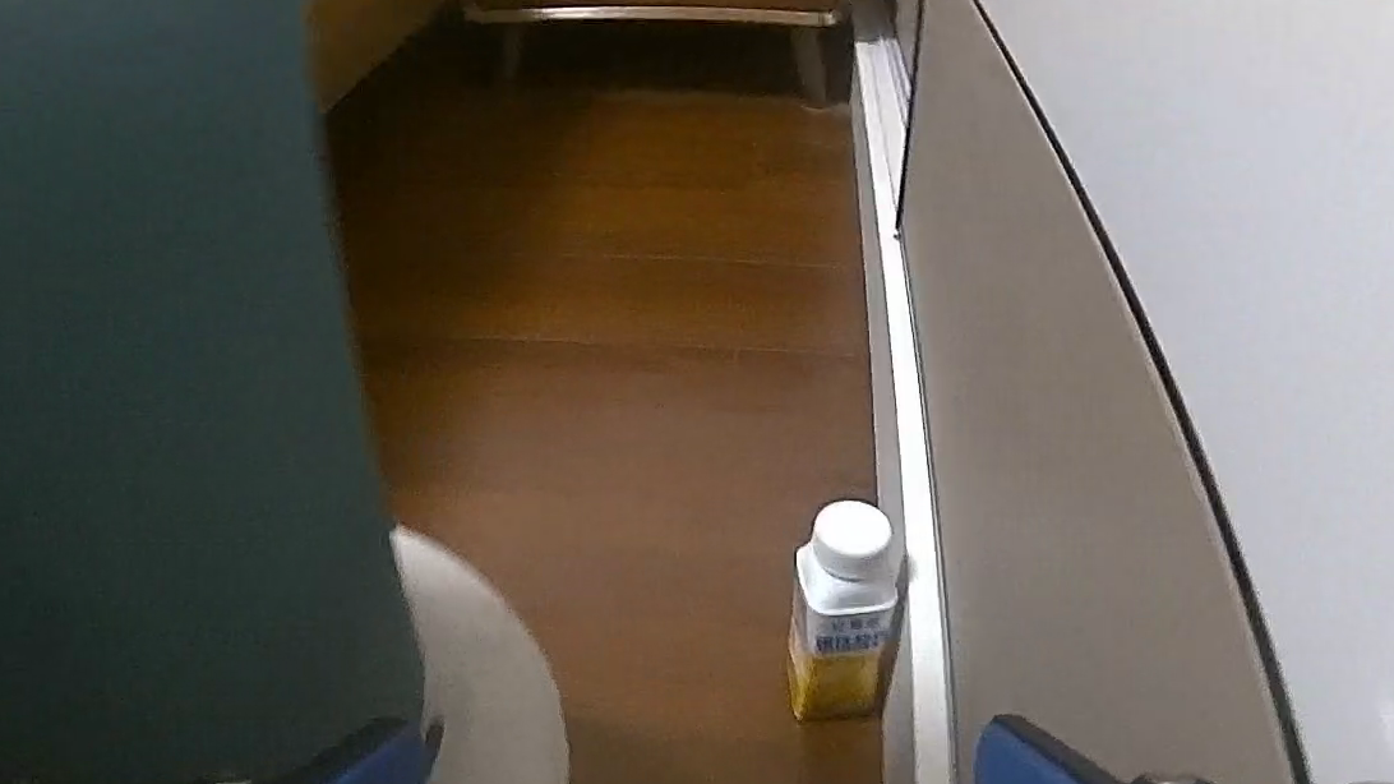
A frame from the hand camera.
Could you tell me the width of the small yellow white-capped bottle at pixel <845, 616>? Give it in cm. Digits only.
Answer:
5.6
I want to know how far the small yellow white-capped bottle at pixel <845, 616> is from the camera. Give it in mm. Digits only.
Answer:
465
